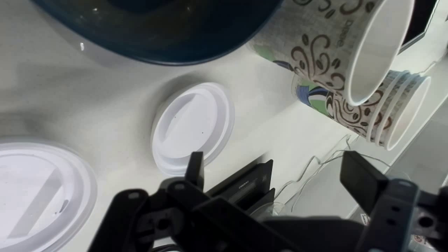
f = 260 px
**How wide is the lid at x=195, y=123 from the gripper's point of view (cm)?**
10 cm

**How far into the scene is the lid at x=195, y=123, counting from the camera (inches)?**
10 in

